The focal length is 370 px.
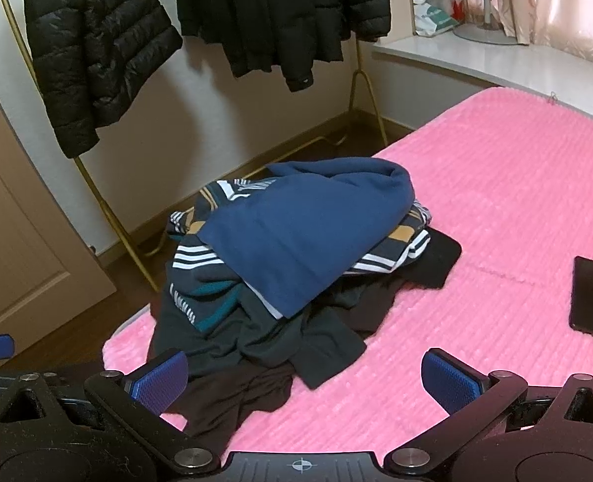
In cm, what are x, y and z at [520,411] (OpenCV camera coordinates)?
(5.7, 4.2, 7.3)

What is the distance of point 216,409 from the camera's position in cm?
43.0

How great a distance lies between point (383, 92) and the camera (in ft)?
5.605

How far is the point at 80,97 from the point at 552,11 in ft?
6.586

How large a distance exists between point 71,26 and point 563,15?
1.989 meters

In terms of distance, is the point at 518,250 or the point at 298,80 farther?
the point at 298,80

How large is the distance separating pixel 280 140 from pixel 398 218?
1.375 m

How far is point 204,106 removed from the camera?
146.0 centimetres

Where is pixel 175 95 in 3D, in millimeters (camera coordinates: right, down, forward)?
(-489, -597, 1357)

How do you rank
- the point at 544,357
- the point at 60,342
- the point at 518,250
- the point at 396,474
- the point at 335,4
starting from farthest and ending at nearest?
1. the point at 60,342
2. the point at 335,4
3. the point at 518,250
4. the point at 544,357
5. the point at 396,474

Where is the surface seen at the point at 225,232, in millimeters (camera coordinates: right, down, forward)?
(-97, -12, 502)

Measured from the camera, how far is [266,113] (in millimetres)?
1645

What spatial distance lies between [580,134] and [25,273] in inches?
73.06

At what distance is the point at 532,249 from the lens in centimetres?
55.8

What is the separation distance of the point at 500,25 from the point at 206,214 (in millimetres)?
1828

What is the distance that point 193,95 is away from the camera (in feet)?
4.604

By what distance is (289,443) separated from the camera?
1.367ft

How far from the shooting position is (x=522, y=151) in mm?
750

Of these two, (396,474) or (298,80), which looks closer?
(396,474)

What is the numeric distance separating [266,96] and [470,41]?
1038 millimetres

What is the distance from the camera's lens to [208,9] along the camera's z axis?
96.7cm

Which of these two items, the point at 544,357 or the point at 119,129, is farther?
the point at 119,129

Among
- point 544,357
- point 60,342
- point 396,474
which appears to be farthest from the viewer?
point 60,342
